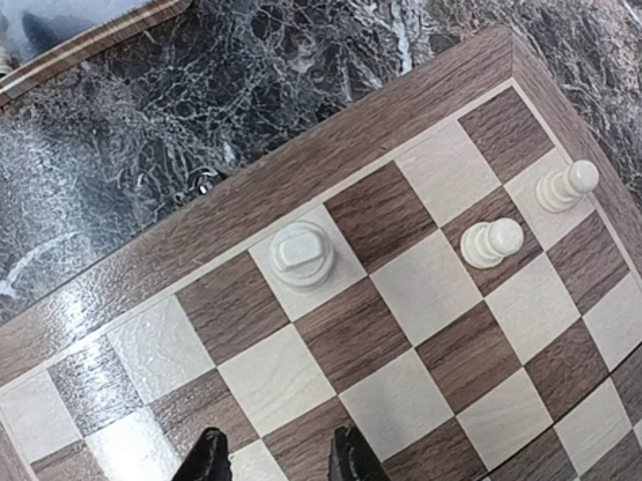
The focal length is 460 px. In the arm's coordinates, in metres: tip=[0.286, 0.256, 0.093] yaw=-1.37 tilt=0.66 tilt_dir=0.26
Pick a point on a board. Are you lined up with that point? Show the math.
Board: pixel (516, 395)
Going straight down, the gripper lands at: (288, 400)
Offset right in the picture ≈ 0.083 m
Offset up in the picture ≈ -0.004 m
Picture right, in the arm's axes = (cos(yaw), sin(yaw)) = (cos(-1.37), sin(-1.37)) = (0.199, -0.980)
Picture up, in the arm's axes = (-sin(yaw), cos(yaw)) = (0.980, 0.199)
Move = offset right × picture right + offset up × picture up = 0.083 × (0.199, -0.980) + (-0.004) × (0.980, 0.199) = (0.013, -0.082) m
New position = tip + move = (0.286, 0.256) + (0.013, -0.082) = (0.299, 0.174) m
Distance to move = √(0.013² + (-0.082)²) = 0.083 m
Lined up (within 0.02 m)? 0.083 ≥ 0.02, so no
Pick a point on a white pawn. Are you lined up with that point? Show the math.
White pawn: pixel (562, 188)
Going straight down, the gripper lands at: (288, 400)
Offset right in the picture ≈ 0.098 m
Offset up in the picture ≈ 0.068 m
Picture right, in the arm's axes = (cos(yaw), sin(yaw)) = (cos(-1.37), sin(-1.37)) = (0.199, -0.980)
Picture up, in the arm's axes = (-sin(yaw), cos(yaw)) = (0.980, 0.199)
Move = offset right × picture right + offset up × picture up = 0.098 × (0.199, -0.980) + 0.068 × (0.980, 0.199) = (0.086, -0.083) m
New position = tip + move = (0.286, 0.256) + (0.086, -0.083) = (0.372, 0.173) m
Distance to move = √(0.086² + (-0.083)²) = 0.120 m
Lined up (within 0.02 m)? 0.120 ≥ 0.02, so no
